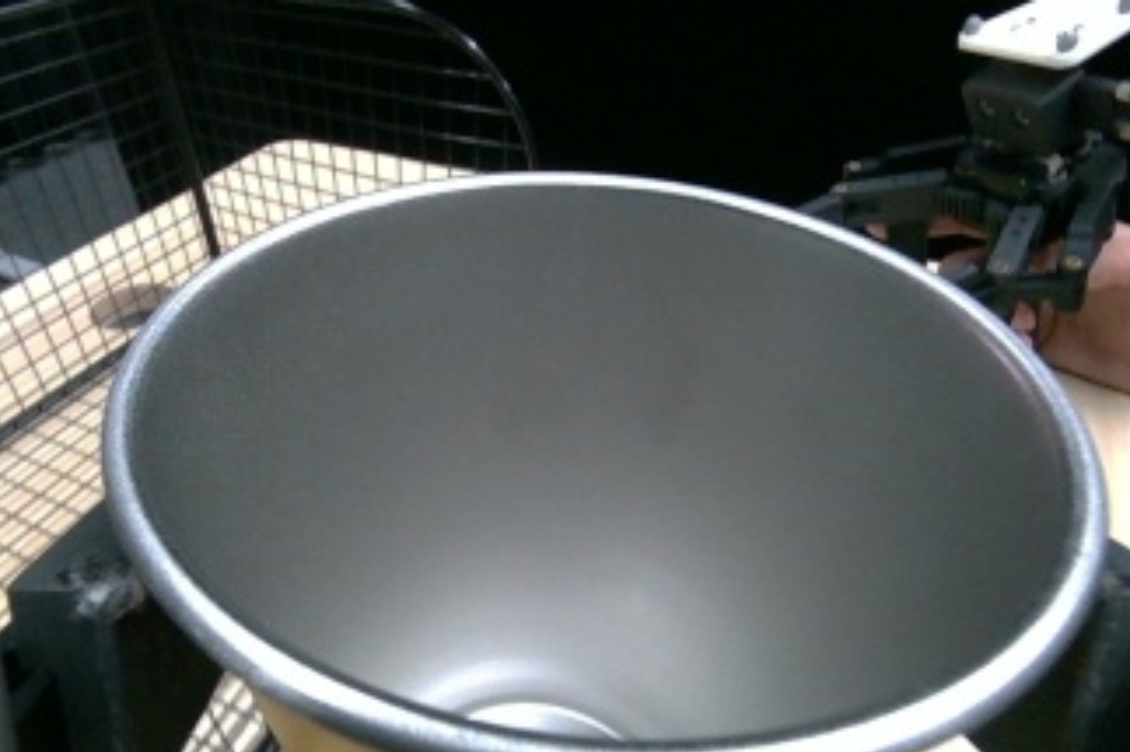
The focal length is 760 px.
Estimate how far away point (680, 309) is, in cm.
9.5
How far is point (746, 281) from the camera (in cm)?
8.9
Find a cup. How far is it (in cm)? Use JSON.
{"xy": [603, 508], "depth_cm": 11.7}
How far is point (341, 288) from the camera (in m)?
0.089
